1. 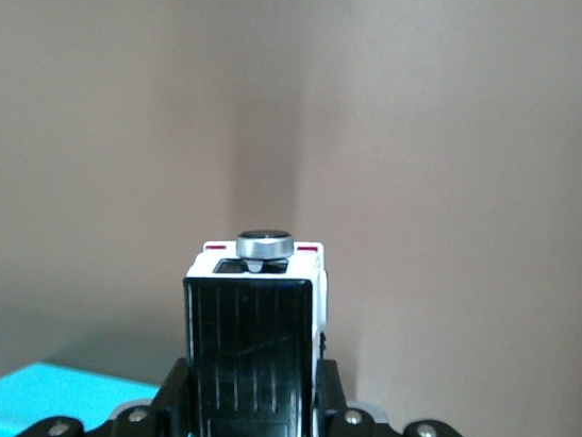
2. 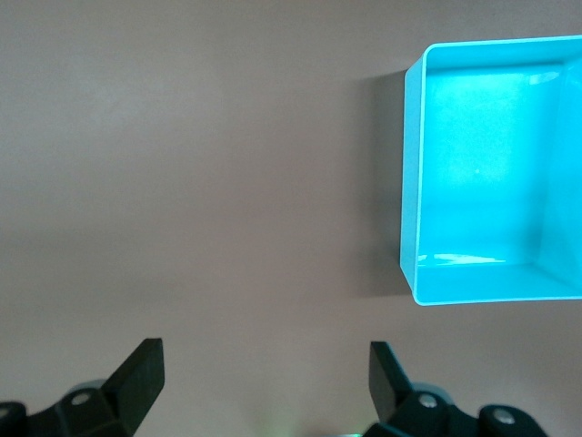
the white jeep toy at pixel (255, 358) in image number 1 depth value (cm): 13.3
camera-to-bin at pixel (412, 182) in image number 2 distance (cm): 41.4
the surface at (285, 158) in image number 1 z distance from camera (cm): 27.7
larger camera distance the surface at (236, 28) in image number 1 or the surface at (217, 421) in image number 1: surface at (236, 28) in image number 1
